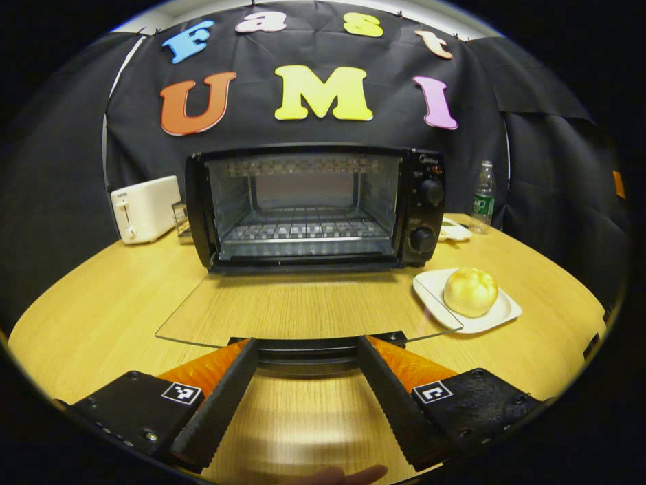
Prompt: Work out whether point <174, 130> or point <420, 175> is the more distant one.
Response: point <174, 130>

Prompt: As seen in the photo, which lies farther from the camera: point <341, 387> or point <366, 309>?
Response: point <366, 309>

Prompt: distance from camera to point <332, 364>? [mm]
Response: 133 mm

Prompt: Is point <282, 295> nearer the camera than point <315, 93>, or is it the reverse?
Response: point <282, 295>

